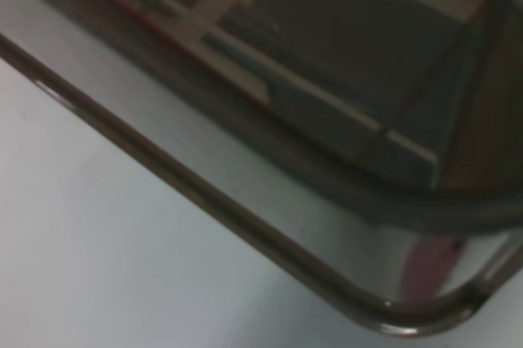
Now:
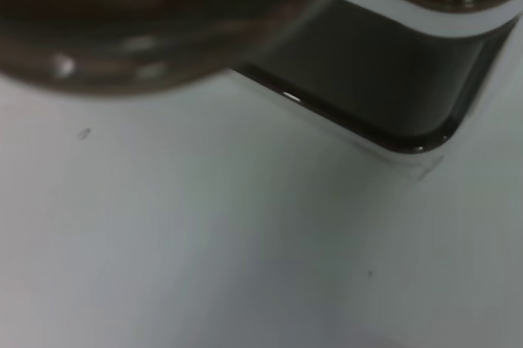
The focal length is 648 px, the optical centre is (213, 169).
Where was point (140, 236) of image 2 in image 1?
[262, 298]
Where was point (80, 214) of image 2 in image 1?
[217, 276]
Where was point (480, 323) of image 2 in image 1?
out of view
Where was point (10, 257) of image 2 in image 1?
[163, 304]
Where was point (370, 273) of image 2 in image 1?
[442, 344]
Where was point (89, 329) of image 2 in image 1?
out of view
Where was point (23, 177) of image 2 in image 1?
[175, 243]
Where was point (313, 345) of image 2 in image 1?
out of view
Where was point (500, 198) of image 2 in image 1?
out of view
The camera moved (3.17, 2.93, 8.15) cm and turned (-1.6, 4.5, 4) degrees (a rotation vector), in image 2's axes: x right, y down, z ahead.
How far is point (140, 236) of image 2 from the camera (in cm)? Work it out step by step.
Same point in image 1: (262, 298)
Lens distortion: small
Corrected for the turn = (262, 298) rotated by (1.6, -4.5, -4) degrees = (219, 277)
Disparity in x = 219 - 140 = 79 px
Pixels from centre = 219 - 213 = 6 px
Depth = (focal length × move right - pixels from centre × move ahead) / disparity = (648 × 3.17 - 6 × 8.15) / 79 = (2054.16 - 48.9) / 79 = 2005.26 / 79 = 25.4 cm
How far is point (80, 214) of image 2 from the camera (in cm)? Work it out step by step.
Same point in image 1: (217, 276)
Lens distortion: small
Corrected for the turn = (217, 276) rotated by (1.6, -4.5, -4) degrees = (173, 259)
Disparity in x = 173 - 80 = 93 px
Pixels from centre = 173 - 213 = -40 px
Depth = (focal length × move right - pixels from centre × move ahead) / disparity = (648 × 3.17 - (-40) × 8.15) / 93 = (2054.16 - (-326)) / 93 = 2380.16 / 93 = 25.6 cm
